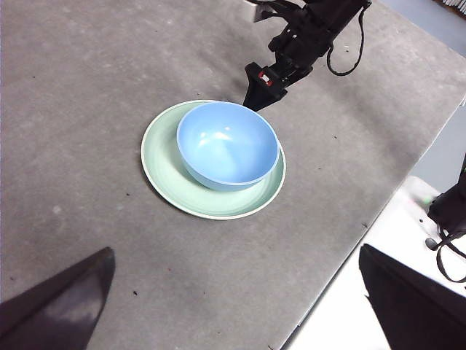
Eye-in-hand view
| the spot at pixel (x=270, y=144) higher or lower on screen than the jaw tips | higher |
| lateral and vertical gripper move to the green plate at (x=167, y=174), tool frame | left by 9.4 centimetres and down by 8.1 centimetres |
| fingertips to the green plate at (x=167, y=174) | 32.8 centimetres |
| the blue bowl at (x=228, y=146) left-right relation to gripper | left |
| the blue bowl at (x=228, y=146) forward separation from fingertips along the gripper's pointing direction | 36.3 centimetres |
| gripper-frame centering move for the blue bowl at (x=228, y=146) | left by 1.5 centimetres and down by 5.8 centimetres |
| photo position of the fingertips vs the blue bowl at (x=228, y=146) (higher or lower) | lower |
